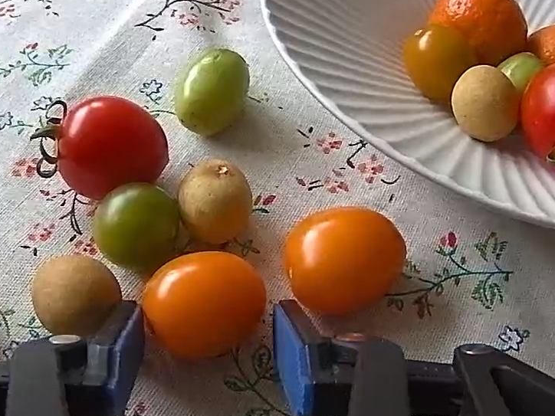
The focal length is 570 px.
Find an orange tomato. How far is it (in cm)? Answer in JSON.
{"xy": [204, 302], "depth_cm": 14.8}
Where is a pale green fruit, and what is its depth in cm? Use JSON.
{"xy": [212, 90], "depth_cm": 20.4}
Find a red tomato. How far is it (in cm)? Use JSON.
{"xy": [112, 146], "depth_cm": 18.0}
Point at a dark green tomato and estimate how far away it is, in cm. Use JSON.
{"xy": [134, 224], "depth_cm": 17.0}
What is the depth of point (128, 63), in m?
0.245
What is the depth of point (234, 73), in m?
0.207
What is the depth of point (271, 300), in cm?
17.5
